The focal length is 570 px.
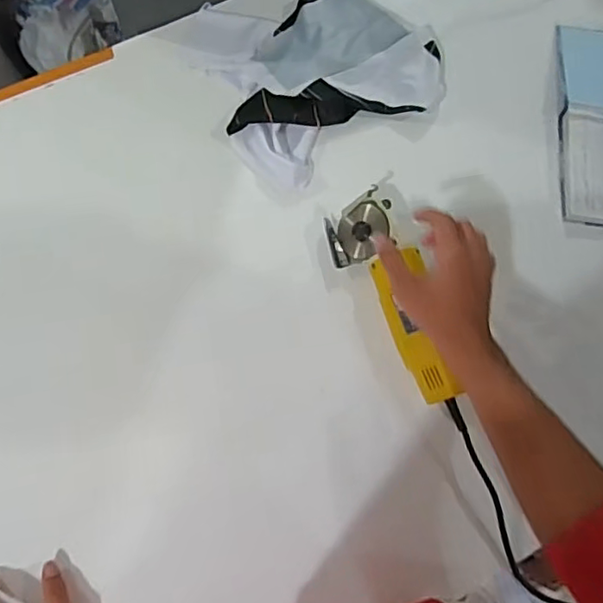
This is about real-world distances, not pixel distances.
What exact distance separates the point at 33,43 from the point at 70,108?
82.1 centimetres

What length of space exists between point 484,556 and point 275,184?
46.4 cm

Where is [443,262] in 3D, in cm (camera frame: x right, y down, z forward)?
(13.3, -4.3, 55.4)

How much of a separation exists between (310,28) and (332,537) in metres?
0.64

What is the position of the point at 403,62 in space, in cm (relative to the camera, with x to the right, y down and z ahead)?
(13.9, -33.1, 75.0)

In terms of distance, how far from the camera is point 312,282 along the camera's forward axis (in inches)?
27.70

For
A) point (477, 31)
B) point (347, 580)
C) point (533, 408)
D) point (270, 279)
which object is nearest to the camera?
point (533, 408)

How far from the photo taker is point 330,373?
68.0cm

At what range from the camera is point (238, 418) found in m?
0.69

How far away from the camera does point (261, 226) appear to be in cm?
71.8

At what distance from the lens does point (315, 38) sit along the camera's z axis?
0.75m

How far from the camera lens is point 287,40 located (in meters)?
0.76

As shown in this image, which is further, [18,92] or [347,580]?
[18,92]

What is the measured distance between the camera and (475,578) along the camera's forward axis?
0.62 metres

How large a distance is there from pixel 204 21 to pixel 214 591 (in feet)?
2.37

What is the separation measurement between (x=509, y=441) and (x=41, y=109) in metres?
0.69

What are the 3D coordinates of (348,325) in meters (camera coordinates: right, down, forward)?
(0.053, 0.021, 0.691)

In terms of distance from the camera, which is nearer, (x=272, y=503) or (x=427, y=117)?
(x=272, y=503)

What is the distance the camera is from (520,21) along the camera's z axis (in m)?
0.82

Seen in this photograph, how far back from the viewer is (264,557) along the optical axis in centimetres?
65.1

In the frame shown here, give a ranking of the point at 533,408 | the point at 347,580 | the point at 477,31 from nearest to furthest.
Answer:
the point at 533,408, the point at 347,580, the point at 477,31

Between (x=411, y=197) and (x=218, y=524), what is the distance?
1.464 ft

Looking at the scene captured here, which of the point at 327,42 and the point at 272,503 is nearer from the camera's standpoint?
the point at 272,503
